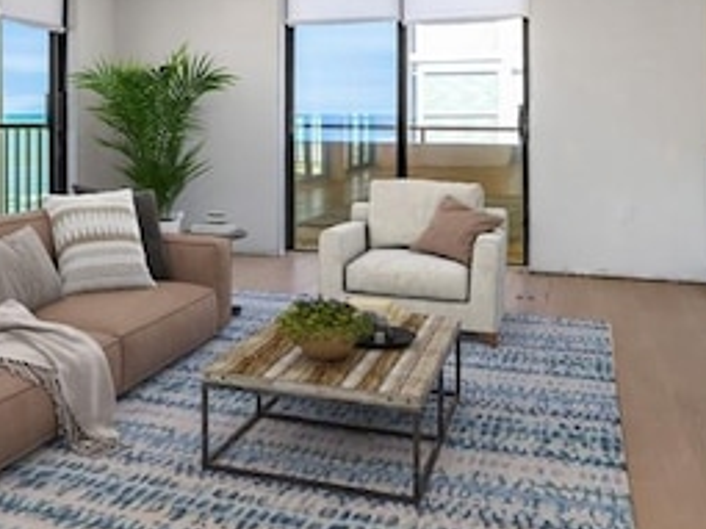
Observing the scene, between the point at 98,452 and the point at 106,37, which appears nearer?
the point at 98,452

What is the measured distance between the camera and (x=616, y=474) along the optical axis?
3.00 m

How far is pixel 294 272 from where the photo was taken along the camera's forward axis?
21.2 ft

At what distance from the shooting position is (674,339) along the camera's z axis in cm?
480

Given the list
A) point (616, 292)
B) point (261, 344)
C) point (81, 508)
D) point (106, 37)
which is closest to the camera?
point (81, 508)

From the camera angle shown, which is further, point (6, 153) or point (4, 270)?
point (6, 153)

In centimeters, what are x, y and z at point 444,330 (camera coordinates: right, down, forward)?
(35, 25, 338)

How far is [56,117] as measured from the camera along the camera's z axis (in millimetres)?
6690

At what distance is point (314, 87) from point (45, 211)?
368cm

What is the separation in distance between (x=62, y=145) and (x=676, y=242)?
16.3 feet

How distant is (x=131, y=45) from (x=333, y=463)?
542cm

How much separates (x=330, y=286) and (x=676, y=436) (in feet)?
6.21

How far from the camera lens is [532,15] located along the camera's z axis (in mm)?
6388

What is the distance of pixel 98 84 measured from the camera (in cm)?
644

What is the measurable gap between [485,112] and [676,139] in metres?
1.43

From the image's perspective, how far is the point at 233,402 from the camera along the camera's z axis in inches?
138

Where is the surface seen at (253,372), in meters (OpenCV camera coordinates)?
(-0.35, 0.36, 2.84)

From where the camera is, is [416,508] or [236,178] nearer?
[416,508]

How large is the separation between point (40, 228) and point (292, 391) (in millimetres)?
1823

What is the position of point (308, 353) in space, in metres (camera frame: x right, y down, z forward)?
(-0.17, 0.30, 2.96)

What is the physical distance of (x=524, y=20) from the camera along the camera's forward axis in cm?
652

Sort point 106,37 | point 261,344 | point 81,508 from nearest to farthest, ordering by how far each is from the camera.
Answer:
point 81,508, point 261,344, point 106,37

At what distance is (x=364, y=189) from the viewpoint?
7282 mm
